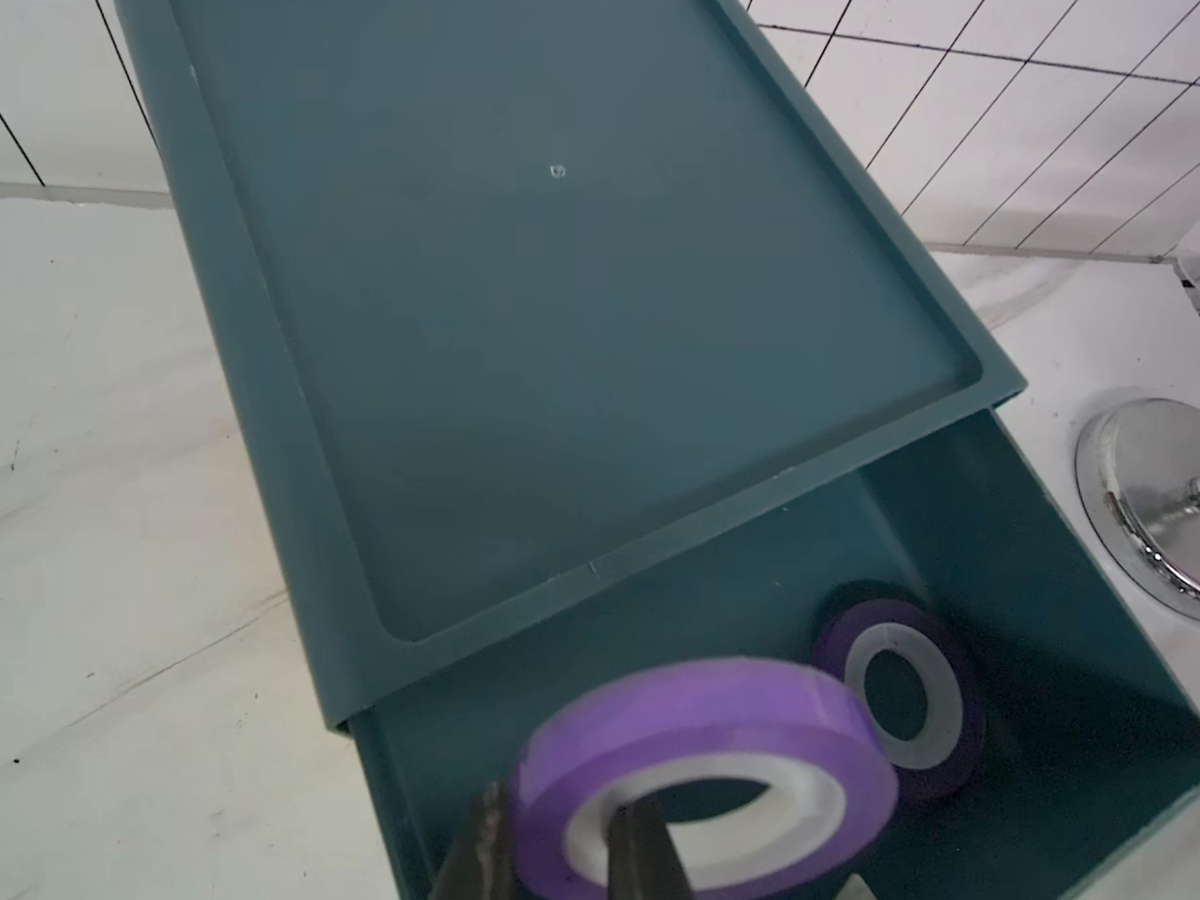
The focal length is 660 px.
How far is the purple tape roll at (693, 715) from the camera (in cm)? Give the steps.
Actual size ≈ 5.0 cm
Edge pixels: (512, 791), (898, 777)
Apparent size = √((898 − 512)² + (791 − 777)²) = 386 px
Depth = focal length × actual size ÷ apparent size = 660 × 5.0 ÷ 386 = 8.5 cm
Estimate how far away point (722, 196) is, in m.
0.184
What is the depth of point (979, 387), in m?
0.166
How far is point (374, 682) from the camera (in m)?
0.117
